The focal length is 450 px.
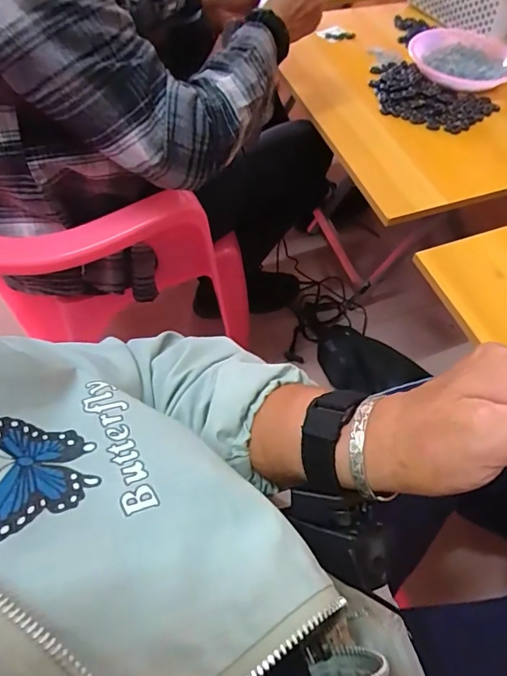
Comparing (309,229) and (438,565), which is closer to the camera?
(438,565)

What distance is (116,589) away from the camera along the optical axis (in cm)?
18.7

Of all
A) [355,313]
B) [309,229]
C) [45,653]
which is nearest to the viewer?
[45,653]

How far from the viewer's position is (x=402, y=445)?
0.708 feet

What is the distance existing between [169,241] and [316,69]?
42.4cm

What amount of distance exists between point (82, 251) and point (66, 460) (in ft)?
1.319

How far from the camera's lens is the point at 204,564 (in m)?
0.199

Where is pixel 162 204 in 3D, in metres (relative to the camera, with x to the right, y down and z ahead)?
(-0.116, -0.174, 0.580)

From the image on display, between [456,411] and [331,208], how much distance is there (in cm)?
104.5

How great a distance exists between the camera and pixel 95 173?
0.531 m

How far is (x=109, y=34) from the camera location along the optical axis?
0.367 m

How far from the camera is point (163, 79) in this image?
42.4 cm

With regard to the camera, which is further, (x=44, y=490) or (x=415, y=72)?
(x=415, y=72)

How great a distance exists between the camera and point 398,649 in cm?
33.2

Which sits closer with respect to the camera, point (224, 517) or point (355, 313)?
point (224, 517)

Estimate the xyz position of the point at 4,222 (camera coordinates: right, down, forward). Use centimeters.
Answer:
(-30.1, -14.4, 56.8)

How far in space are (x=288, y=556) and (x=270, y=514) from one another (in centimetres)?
1.9

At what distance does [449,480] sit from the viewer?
200mm

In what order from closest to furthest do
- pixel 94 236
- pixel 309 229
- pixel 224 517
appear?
pixel 224 517 < pixel 94 236 < pixel 309 229

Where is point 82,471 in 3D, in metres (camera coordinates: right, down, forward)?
(-0.071, 0.055, 0.208)

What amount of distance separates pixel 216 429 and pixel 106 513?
0.088 m

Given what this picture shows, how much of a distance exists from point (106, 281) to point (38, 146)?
21.9cm

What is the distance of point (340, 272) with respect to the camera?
47.90 inches
